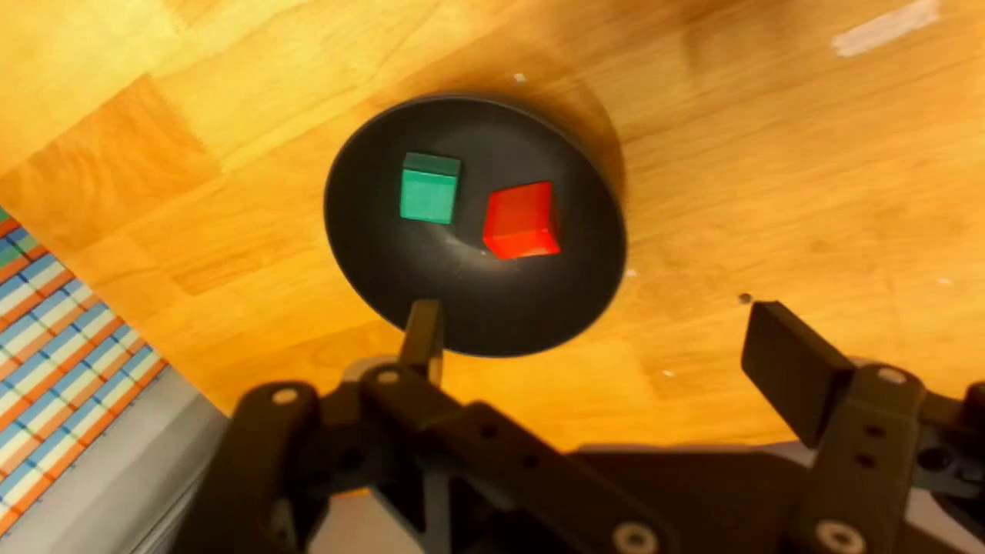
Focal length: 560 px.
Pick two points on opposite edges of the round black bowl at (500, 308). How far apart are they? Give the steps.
Real span ~ 17.0 cm
Edges: (333, 164), (619, 286)
Span in the image = sqrt((619 - 333)**2 + (286 - 164)**2) = 311 px
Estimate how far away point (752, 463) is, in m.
0.094
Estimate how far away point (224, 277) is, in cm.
46.6
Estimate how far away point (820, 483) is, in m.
0.079
